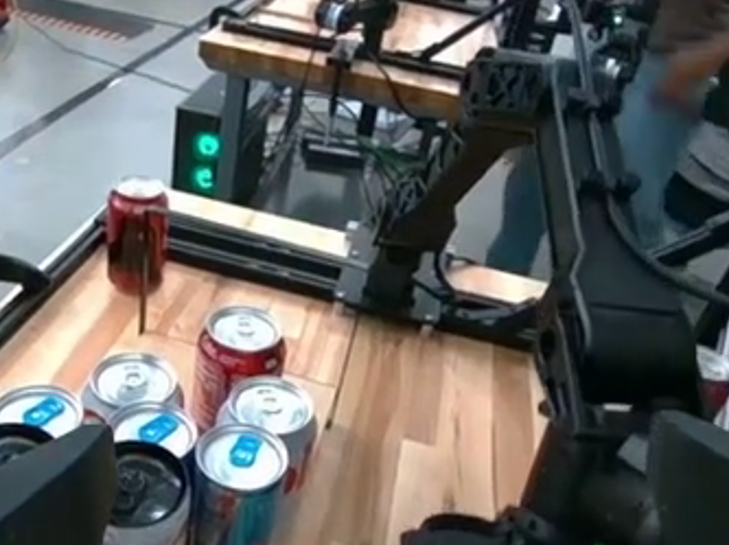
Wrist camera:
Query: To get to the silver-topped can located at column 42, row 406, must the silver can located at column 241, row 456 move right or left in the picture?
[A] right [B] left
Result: [B]
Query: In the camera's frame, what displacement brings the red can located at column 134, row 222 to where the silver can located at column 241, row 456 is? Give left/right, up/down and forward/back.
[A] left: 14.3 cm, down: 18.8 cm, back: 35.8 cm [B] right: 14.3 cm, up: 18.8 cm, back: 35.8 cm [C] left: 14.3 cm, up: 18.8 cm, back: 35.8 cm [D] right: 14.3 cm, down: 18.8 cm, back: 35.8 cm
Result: [D]
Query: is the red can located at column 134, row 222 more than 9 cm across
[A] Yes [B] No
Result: [B]
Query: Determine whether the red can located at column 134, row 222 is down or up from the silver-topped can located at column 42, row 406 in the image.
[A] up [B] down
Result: [A]
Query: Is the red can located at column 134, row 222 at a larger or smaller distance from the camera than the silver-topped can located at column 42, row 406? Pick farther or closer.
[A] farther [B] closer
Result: [A]
